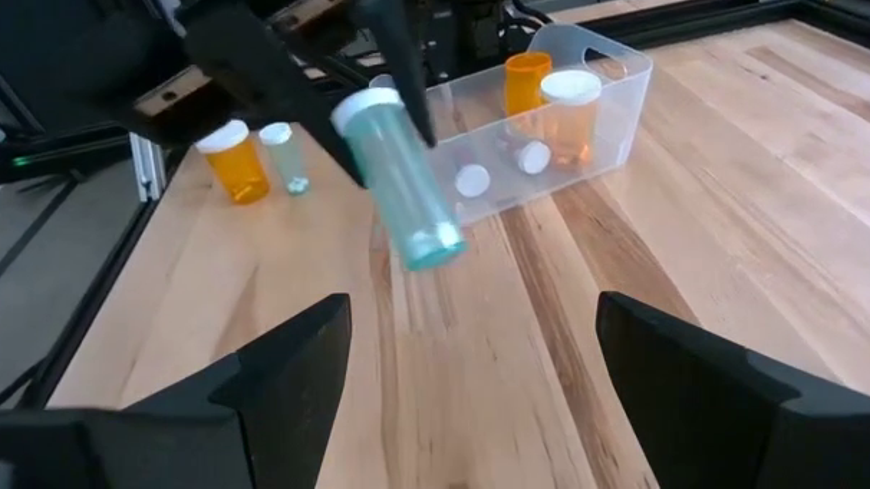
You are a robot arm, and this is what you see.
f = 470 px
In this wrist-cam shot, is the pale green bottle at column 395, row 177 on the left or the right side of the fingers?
left
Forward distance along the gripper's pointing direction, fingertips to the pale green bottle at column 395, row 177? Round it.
7 centimetres
